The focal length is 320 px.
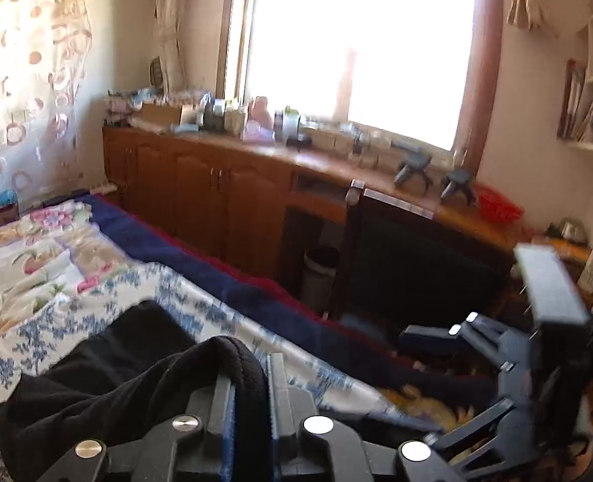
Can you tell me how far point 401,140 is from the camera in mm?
1431

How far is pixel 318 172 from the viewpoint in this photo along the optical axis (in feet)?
4.080

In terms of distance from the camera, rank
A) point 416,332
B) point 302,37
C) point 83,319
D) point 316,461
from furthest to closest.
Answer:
point 302,37, point 83,319, point 416,332, point 316,461

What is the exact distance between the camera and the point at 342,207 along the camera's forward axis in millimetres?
1247

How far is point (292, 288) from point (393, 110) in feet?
3.484

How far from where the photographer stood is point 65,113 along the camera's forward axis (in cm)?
149.5

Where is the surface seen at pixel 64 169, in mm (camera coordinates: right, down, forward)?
(-1467, -525, 1628)

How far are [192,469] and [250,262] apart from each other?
1.526m

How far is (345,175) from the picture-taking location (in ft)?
4.006

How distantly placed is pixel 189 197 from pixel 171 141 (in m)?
0.333

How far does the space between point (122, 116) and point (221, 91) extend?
2.148 ft

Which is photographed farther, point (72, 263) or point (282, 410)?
point (72, 263)

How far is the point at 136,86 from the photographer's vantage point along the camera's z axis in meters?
1.920

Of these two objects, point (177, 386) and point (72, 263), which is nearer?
point (177, 386)

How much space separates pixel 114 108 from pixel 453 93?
6.459 ft

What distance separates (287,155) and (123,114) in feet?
3.879

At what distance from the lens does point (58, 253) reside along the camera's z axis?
85.3 centimetres

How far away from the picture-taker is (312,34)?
149.2cm

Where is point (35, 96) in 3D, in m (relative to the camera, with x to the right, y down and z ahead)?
(-1.477, -0.949, 1.262)

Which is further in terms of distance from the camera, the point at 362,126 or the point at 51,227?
the point at 362,126

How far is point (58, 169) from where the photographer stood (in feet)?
5.189

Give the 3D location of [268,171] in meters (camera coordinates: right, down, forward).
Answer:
(-0.115, -0.301, 1.356)

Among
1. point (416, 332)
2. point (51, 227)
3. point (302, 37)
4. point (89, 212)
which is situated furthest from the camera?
point (302, 37)
